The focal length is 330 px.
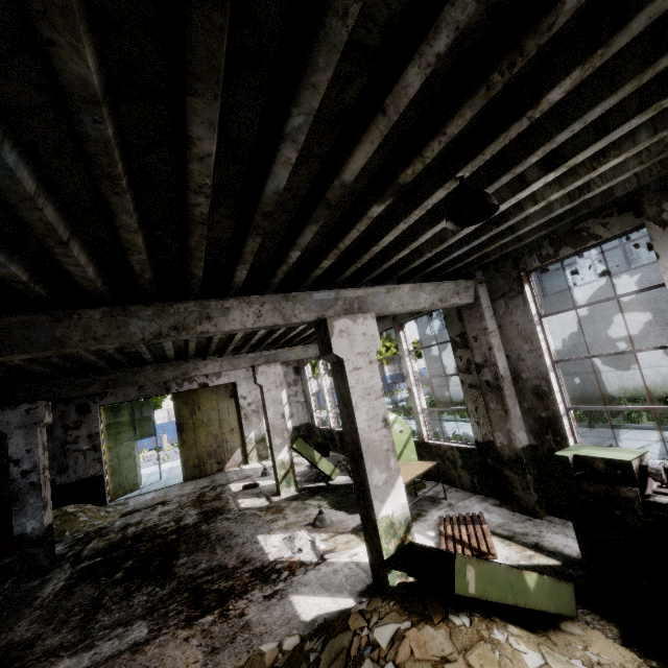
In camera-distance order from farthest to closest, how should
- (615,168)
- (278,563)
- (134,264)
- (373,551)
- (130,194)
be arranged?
(278,563) → (373,551) → (615,168) → (134,264) → (130,194)

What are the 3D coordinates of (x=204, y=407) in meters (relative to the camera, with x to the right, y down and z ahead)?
(-6.03, 3.41, 15.49)

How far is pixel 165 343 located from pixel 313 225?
5.46 m

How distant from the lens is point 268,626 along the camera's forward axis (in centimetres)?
445

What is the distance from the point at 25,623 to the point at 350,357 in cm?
726

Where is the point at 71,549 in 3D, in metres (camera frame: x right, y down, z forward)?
(-7.02, 5.77, 8.94)

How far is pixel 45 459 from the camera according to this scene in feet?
27.0

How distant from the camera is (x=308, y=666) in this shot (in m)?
3.34

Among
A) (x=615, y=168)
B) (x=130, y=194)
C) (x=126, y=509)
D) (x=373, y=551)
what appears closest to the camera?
(x=130, y=194)

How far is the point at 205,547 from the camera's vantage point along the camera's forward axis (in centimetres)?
736

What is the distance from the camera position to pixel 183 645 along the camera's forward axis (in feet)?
14.5

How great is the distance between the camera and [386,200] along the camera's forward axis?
9.96ft

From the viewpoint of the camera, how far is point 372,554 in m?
4.86

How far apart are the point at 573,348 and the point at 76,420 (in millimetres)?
20933

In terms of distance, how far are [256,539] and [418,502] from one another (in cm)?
364

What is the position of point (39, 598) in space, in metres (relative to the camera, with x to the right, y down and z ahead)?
(-5.78, 5.18, 6.54)

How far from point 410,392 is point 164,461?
20.6 metres

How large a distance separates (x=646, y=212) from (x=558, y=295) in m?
12.3

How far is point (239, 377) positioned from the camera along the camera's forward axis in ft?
52.8

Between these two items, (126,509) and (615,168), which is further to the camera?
(126,509)

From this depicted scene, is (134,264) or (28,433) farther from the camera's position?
(28,433)

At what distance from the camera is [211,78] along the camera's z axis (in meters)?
1.57

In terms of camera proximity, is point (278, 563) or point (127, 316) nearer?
point (127, 316)
